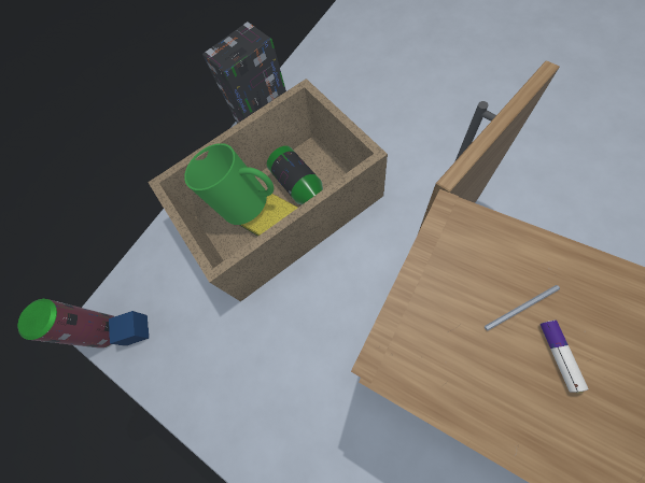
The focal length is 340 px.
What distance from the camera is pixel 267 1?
2.28 m

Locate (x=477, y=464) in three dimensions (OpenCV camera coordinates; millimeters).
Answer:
(195, 281, 432)

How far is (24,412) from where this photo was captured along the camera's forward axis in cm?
144.3

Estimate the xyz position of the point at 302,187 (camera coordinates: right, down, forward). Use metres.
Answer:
(-0.034, -0.087, 0.549)

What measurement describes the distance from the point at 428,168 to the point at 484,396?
446 mm

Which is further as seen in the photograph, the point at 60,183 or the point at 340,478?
the point at 60,183

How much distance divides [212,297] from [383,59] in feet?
1.92

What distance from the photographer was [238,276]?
478 mm

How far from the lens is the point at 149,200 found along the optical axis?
1.78 meters

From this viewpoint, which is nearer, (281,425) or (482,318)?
(482,318)

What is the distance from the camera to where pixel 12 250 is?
5.803 ft

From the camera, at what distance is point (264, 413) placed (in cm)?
48.3

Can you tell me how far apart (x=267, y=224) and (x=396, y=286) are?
34.4 cm

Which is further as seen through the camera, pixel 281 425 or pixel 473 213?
pixel 281 425

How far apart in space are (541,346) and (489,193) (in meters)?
0.39

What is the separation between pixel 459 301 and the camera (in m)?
0.25

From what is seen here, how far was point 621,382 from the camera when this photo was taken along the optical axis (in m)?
0.22

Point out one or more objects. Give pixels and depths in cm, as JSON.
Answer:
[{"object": "can", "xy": [64, 324], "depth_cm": 44.7}, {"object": "battery", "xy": [563, 357], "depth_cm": 22.2}, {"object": "mug", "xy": [233, 189], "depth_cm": 49.4}]
